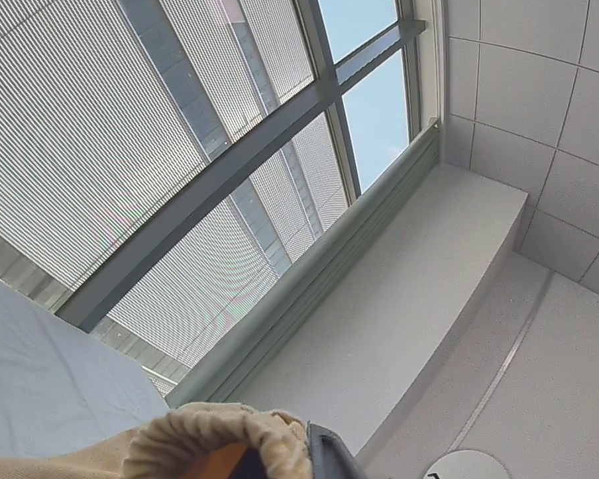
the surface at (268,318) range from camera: 1.87 meters.
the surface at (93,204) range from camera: 1.15 meters.
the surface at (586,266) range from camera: 2.37 meters.
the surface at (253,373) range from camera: 1.94 meters.
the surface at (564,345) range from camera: 2.34 meters.
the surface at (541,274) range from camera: 2.75 meters.
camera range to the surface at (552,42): 1.49 meters.
